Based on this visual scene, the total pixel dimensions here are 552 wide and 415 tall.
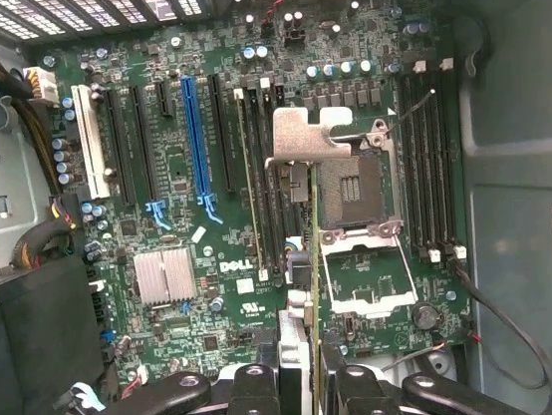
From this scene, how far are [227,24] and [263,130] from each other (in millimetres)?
85

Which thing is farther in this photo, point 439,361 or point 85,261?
point 439,361

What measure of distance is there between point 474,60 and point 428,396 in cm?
26.6

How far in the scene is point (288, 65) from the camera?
30.6cm

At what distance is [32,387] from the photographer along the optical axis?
0.725 ft

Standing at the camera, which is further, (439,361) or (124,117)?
(439,361)

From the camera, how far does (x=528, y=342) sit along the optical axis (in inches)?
9.31

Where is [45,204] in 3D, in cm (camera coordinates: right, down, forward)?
(-17.9, -0.3, 30.2)

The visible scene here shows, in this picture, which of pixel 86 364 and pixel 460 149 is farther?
pixel 460 149

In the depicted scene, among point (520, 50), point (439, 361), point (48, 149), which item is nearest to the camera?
point (520, 50)

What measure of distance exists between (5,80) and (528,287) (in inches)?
14.05

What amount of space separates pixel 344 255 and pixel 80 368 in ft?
0.701

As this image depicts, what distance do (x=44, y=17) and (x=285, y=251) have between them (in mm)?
232

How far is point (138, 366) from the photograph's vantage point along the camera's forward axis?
32.7cm

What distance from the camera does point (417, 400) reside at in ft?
0.315

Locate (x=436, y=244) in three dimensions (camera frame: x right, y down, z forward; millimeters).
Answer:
(129, 30, 313)

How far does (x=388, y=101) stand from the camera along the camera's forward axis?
30.9 cm

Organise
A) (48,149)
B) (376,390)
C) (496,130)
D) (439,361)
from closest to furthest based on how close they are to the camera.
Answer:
1. (376,390)
2. (496,130)
3. (48,149)
4. (439,361)

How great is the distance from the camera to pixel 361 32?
1.002ft

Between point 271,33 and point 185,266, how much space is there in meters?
0.192

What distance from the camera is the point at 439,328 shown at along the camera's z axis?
326 mm

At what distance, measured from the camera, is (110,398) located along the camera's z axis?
306 millimetres

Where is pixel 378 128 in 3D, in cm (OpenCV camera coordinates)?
(8.0, -6.2, 31.0)
